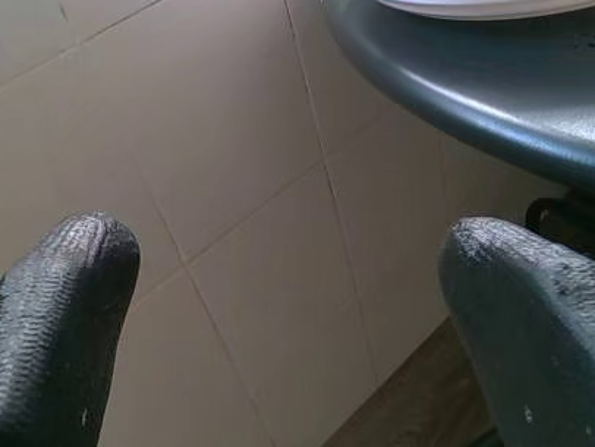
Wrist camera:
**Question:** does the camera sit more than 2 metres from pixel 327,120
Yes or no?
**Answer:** No

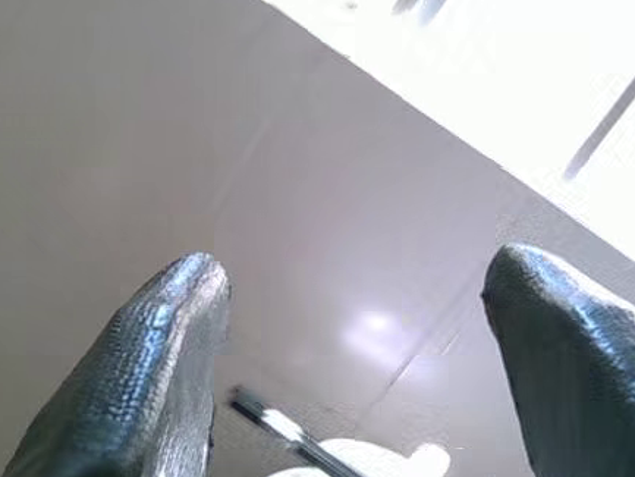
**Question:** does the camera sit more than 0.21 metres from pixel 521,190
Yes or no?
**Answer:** Yes

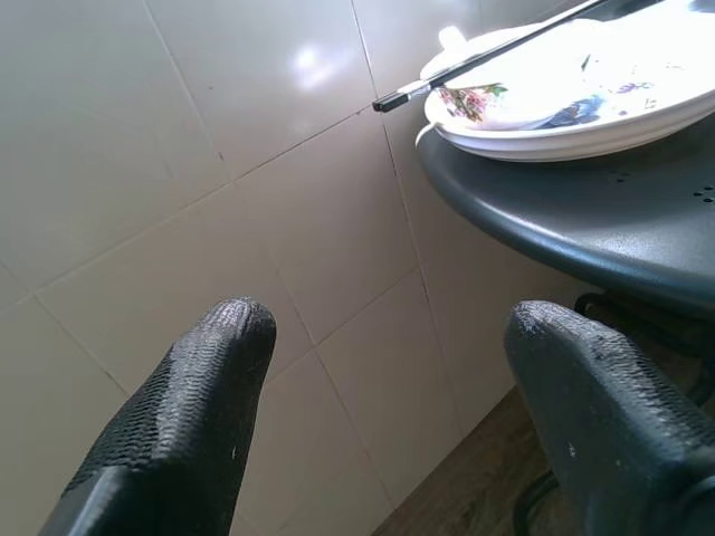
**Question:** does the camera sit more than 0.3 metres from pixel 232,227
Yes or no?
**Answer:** Yes

